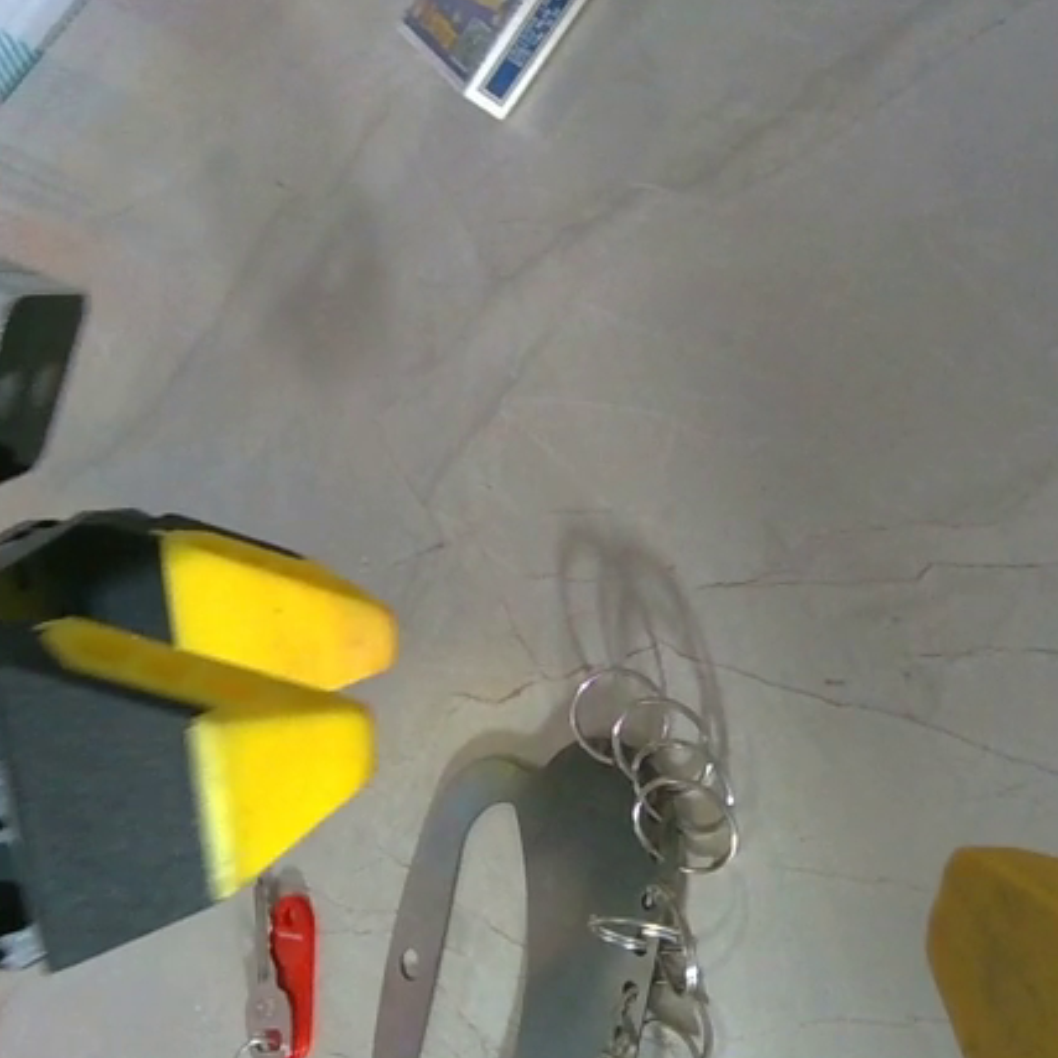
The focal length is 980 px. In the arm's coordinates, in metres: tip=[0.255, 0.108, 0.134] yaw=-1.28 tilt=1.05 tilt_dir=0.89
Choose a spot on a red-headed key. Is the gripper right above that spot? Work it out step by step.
Red-headed key: pixel (293, 910)
Spot straight below the gripper: (928, 893)
Error right in the picture ≈ -0.191 m
Error up in the picture ≈ -0.003 m
Picture right, in the arm's axes = (cos(yaw), sin(yaw)) = (cos(-1.28), sin(-1.28)) = (0.287, -0.958)
Picture up, in the arm's axes = (-sin(yaw), cos(yaw)) = (0.958, 0.287)
Move = error right · picture right + error up · picture up = -0.191 · (0.287, -0.958) + (-0.003) · (0.958, 0.287) = (-0.058, 0.182) m
Goal = tip + move = (0.255, 0.108) + (-0.058, 0.182) = (0.197, 0.290) m
Distance to move = √((-0.058)² + 0.182²) = 0.191 m
Lined up (within 0.02 m)? 0.191 ≥ 0.02, so no
